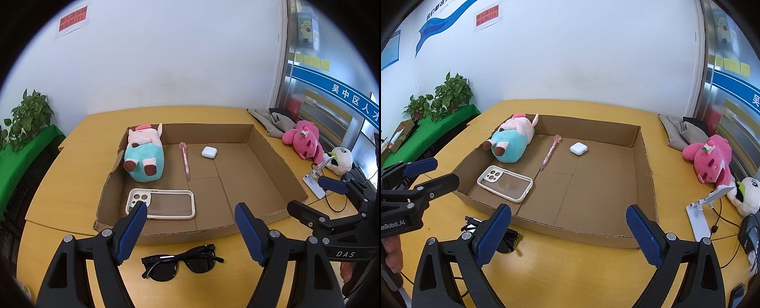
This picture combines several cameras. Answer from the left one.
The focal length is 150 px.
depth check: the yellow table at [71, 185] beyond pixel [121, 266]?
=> Yes
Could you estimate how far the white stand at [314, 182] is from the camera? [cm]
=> 38.7 centimeters
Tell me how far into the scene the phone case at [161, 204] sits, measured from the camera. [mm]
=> 317 millimeters
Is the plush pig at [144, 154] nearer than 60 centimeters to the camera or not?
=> Yes
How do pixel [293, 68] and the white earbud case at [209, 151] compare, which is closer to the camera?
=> The white earbud case at [209, 151]
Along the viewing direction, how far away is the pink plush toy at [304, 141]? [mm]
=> 467 millimeters
